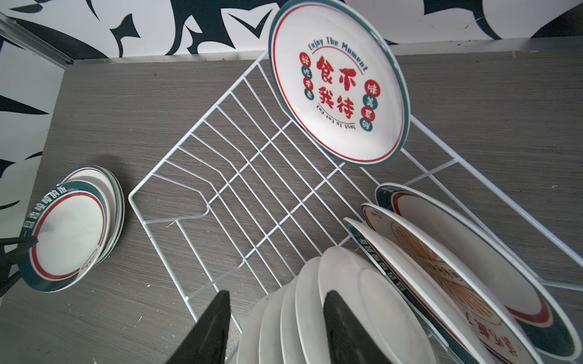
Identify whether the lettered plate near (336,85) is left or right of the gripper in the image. right
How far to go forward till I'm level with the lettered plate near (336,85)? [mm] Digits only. 190
